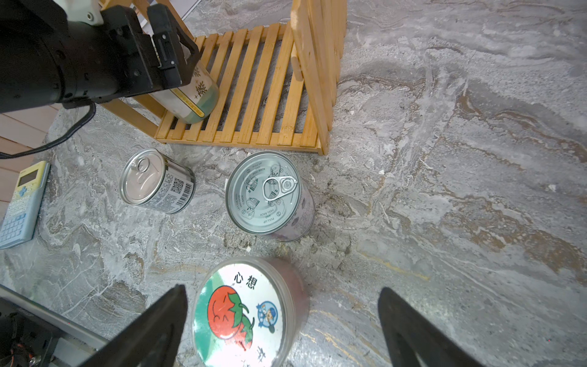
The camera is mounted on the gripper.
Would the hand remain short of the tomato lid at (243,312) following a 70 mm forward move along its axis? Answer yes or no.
no
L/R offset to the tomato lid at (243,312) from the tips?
left 30 mm
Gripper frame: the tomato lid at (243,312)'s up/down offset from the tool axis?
down 67 mm
